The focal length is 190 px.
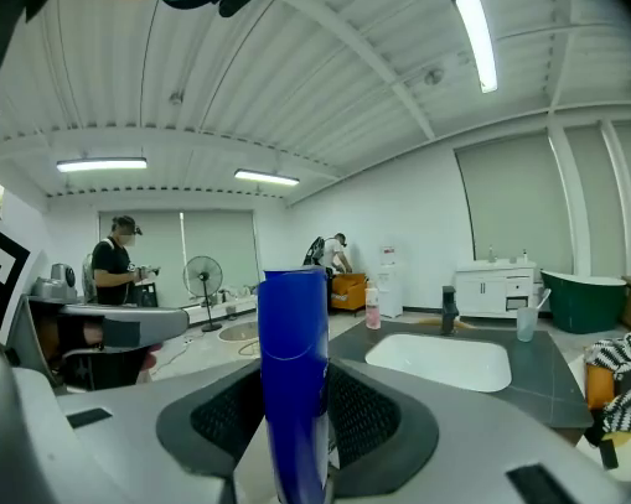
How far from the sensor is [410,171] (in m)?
2.87

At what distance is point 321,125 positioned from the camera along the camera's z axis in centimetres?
229.4

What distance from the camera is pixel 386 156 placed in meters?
2.97

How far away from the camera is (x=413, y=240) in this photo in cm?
291.6

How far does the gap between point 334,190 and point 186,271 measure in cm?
341.2

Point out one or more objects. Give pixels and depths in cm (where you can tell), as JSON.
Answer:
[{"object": "pink bottle", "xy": [372, 315], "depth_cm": 78.0}, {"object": "clear cup", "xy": [526, 322]}, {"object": "black tap", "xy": [449, 308], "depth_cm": 61.6}, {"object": "tall blue cylindrical plastic container", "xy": [293, 364]}, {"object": "white rectangular basin", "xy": [446, 362], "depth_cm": 43.8}]

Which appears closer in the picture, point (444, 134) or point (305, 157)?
point (444, 134)

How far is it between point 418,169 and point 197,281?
4310mm

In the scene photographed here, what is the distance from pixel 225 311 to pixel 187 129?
3.28 m

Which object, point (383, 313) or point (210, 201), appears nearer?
point (383, 313)

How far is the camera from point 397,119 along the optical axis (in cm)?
223.3

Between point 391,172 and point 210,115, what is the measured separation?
2.86 metres

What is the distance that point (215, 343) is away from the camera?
2.30 m

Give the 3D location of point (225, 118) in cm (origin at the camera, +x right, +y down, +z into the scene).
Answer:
(-100.2, -156.8, 178.7)

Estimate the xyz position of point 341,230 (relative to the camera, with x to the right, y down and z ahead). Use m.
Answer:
(0.546, -0.445, 3.915)

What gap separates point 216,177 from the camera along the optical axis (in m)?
3.15

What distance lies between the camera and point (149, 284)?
242.6cm

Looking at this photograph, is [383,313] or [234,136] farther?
[383,313]
